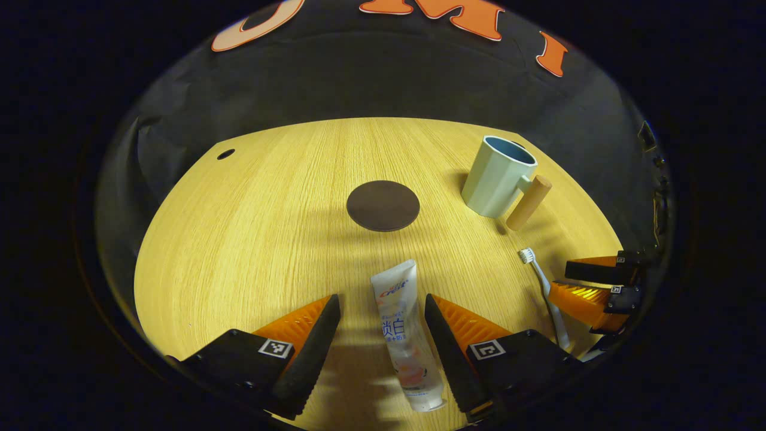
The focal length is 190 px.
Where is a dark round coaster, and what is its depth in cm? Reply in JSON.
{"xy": [383, 205], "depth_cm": 21.9}
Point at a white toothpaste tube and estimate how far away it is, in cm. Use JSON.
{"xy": [402, 335], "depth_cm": 11.4}
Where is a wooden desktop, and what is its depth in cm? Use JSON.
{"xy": [251, 227], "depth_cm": 18.9}
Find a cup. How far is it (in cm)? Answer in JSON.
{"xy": [498, 176], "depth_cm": 17.4}
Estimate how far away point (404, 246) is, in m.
0.186
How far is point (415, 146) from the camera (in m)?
0.325
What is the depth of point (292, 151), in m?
0.303
